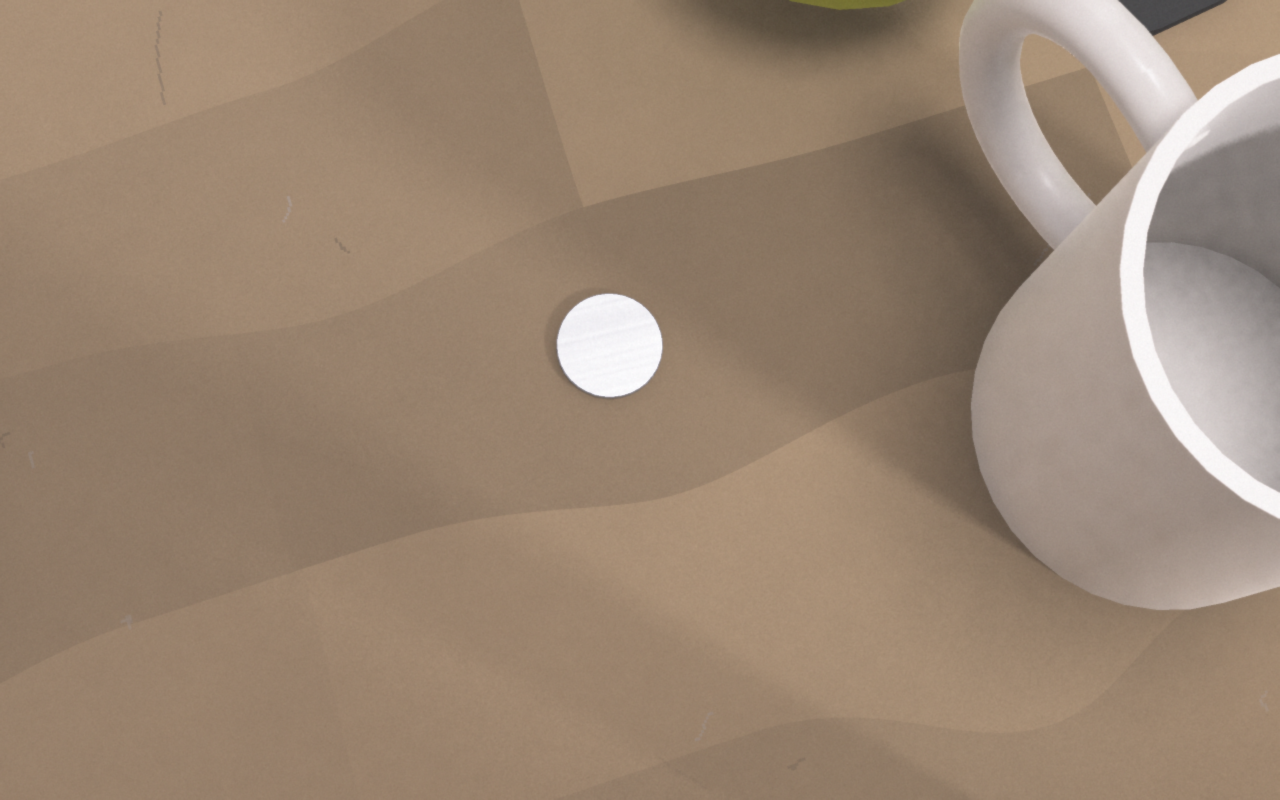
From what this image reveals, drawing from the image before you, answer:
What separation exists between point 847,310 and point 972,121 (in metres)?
0.043

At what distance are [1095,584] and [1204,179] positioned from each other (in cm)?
7.2

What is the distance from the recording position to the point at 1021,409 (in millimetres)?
359

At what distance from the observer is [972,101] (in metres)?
0.369

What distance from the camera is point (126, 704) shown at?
38.2 centimetres

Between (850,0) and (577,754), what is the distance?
13.5cm

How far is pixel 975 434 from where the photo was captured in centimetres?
39.4

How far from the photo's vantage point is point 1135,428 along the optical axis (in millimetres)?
306

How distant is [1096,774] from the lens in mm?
387

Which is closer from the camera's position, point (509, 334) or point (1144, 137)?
point (1144, 137)

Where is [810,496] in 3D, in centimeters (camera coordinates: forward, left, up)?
(39.3, -3.0, -1.7)

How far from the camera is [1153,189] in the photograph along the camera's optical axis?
29.9 cm

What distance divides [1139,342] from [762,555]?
0.364 feet

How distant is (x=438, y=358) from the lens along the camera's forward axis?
39.5 centimetres

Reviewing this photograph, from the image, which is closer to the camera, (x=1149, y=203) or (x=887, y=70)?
(x=1149, y=203)

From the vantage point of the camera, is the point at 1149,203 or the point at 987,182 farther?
the point at 987,182

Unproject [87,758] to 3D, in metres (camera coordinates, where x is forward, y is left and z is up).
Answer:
(0.380, 0.093, -0.060)
